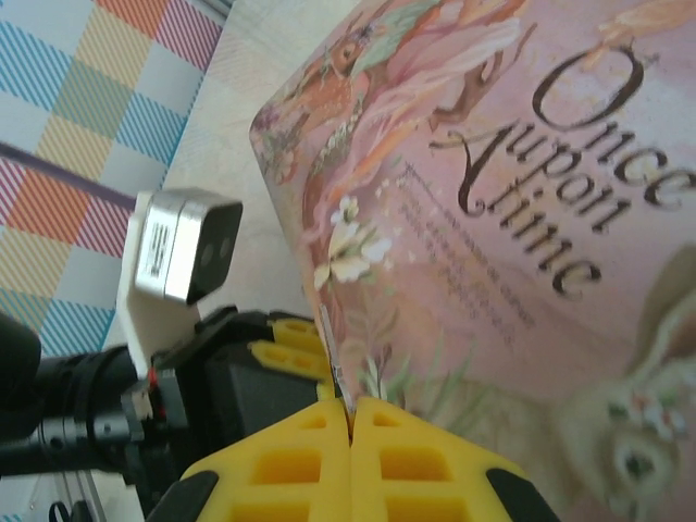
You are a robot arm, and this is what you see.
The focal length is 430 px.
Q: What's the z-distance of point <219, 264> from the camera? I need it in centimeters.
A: Approximately 19.0 centimeters.
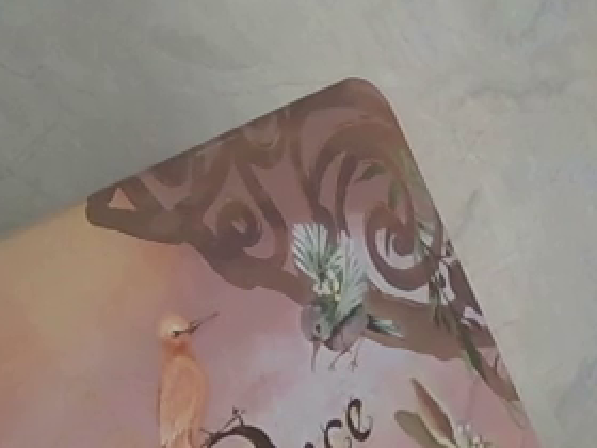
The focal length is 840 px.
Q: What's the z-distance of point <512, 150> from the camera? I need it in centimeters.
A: Approximately 46.6 centimeters.
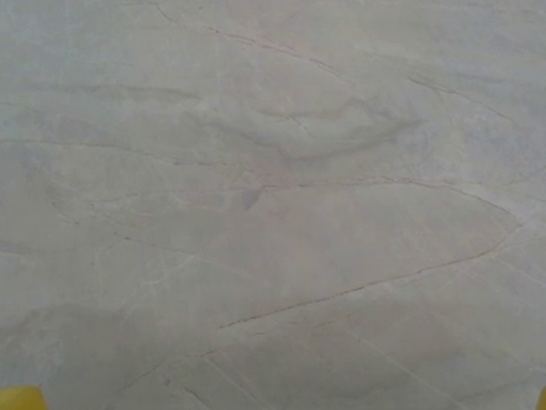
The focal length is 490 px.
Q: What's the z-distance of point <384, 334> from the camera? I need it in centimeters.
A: Approximately 15.2 centimeters.
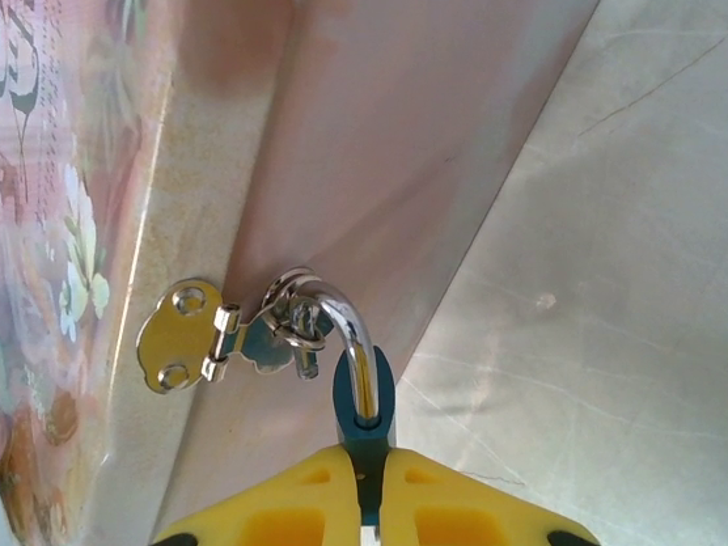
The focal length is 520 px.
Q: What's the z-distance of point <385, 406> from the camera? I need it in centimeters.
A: Approximately 9.0 centimeters.
